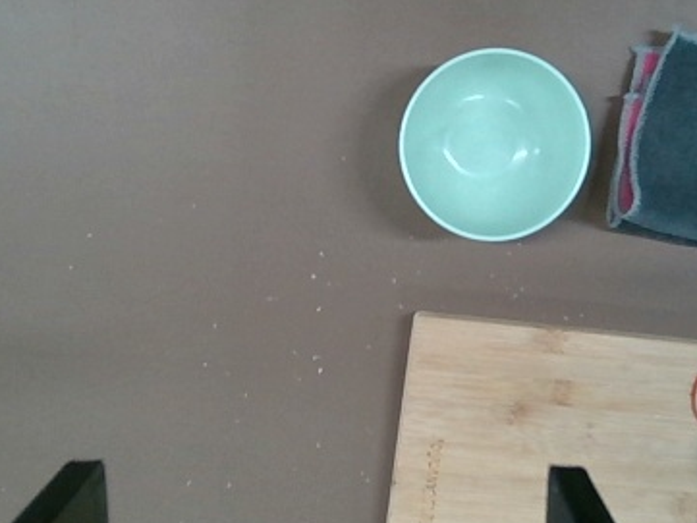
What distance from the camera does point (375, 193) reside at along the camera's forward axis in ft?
1.701

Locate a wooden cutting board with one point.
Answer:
(591, 479)

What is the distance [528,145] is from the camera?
490 millimetres

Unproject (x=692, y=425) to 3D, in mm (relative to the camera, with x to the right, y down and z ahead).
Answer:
(247, 117, 531)

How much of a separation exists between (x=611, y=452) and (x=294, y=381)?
0.232m

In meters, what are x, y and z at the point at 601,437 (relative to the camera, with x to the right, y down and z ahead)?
(0.181, 0.125, 0.533)

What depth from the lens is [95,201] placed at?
1.713 feet

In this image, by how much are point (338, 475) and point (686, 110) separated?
1.163 feet

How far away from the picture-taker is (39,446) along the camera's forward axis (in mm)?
556

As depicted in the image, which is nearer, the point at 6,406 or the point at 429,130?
the point at 429,130

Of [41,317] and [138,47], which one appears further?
[41,317]

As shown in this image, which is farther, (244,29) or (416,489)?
(416,489)

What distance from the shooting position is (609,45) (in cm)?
49.7

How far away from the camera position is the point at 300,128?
511mm

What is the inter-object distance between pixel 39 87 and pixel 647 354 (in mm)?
459

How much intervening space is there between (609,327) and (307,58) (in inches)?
11.23

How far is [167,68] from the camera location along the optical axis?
50.4 centimetres

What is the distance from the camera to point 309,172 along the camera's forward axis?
0.516m
